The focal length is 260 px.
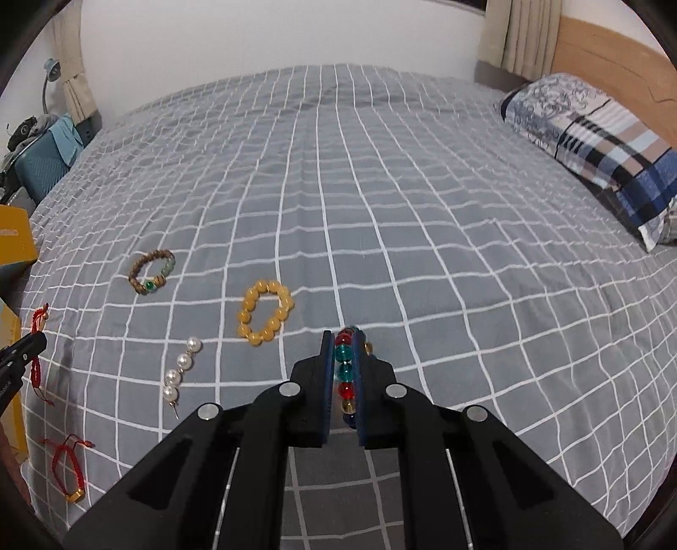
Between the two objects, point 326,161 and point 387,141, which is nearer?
point 326,161

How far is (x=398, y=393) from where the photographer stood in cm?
7.6

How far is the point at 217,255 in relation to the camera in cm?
23.2

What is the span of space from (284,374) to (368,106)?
2.229 feet

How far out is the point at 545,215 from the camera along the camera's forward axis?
28.4 centimetres

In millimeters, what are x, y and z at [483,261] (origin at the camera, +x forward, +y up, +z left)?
(228, 14, -133)

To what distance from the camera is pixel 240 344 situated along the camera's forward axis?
0.177m

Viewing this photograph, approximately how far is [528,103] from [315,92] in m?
0.634

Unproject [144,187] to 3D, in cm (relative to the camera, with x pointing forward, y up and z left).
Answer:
(35.4, 16.3, 37.3)

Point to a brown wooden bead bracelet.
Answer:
[152,272]

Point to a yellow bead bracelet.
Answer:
[265, 312]

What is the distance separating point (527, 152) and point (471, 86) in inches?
18.66

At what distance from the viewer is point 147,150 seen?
486 mm

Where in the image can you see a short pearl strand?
(181,367)

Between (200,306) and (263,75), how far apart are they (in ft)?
2.990

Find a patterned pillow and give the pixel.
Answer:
(592, 144)

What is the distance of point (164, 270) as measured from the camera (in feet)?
0.700

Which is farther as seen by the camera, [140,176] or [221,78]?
[221,78]

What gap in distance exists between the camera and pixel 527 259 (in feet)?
0.738

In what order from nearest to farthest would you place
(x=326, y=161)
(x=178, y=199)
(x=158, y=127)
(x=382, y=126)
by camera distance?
(x=178, y=199), (x=326, y=161), (x=382, y=126), (x=158, y=127)

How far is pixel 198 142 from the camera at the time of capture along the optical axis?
18.67 inches
